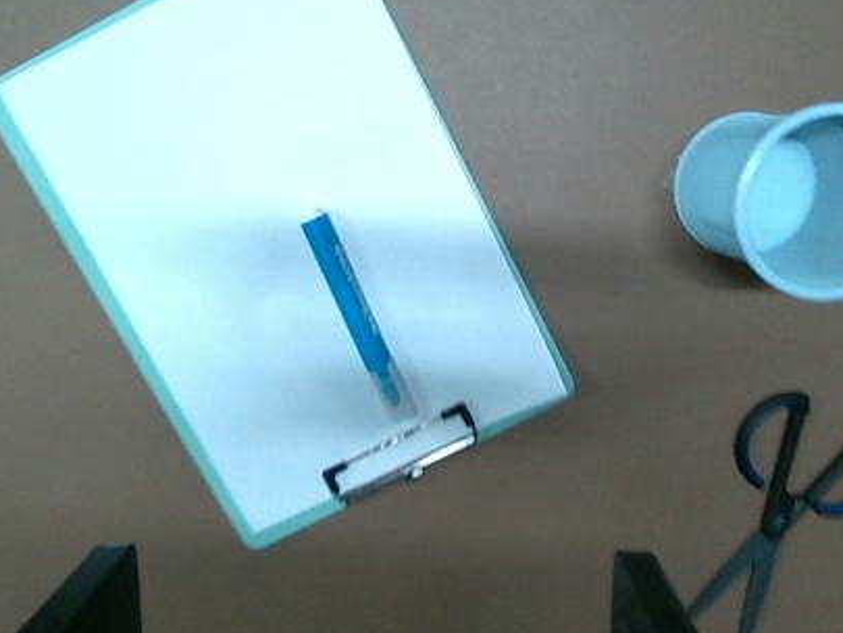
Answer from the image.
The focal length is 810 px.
Suppose the clipboard at (252,96) gets flicked horizontally so it crosses the whole picture before leaving. Does it go right or left? Format: JSON
Answer: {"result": "right"}
In a sideways sweep starting at the far left edge of the camera view, does the gripper line up with the blue marker at (321,238) before or after its current spot? Format: JSON
Answer: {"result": "before"}
